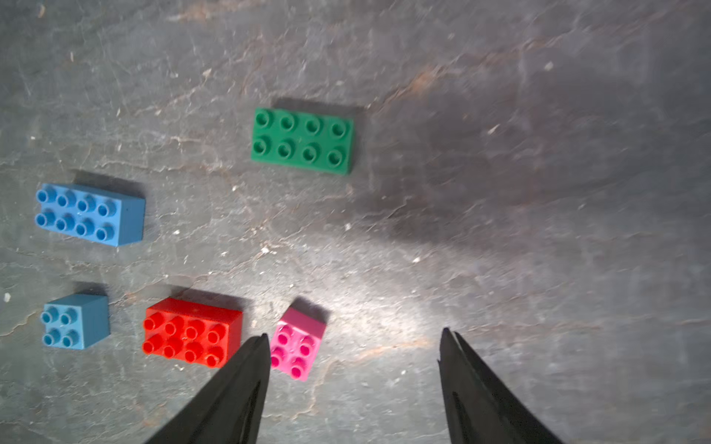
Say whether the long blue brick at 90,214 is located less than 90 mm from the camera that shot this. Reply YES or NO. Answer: NO
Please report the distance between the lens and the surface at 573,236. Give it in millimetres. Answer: 163
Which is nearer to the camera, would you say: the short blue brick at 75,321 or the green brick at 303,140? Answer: green brick
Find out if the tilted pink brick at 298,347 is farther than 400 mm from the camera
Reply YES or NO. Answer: NO
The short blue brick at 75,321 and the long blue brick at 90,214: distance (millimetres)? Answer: 78
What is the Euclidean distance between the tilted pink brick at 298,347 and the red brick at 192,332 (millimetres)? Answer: 79
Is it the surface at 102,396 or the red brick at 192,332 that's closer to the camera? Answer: red brick at 192,332
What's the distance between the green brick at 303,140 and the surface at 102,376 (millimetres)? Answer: 255
